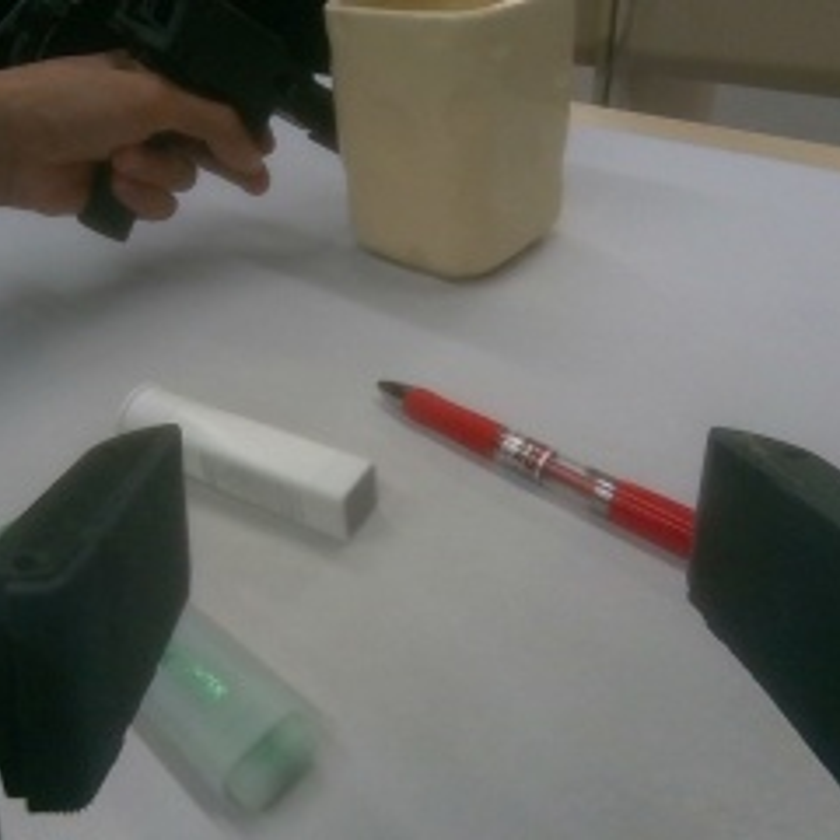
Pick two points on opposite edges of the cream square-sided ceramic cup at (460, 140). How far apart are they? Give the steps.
Actual size ≈ 9.9 cm
Opposite edges: (341, 140), (565, 140)
Size in the image = 565 - 341 = 224 px
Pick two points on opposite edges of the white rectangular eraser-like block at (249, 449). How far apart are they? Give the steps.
Actual size ≈ 2.5 cm
Opposite edges: (233, 496), (258, 424)
Size in the image = √((258 - 233)² + (496 - 424)²) = 76 px
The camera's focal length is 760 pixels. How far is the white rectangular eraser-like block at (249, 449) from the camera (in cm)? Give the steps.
Depth = focal length × actual size / size in the image = 760 × 2.5 / 76 = 25.0 cm
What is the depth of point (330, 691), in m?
0.191
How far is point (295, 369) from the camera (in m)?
0.302
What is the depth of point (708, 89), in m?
1.614
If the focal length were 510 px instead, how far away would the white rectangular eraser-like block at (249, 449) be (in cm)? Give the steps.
Depth = focal length × actual size / size in the image = 510 × 2.5 / 76 = 16.8 cm
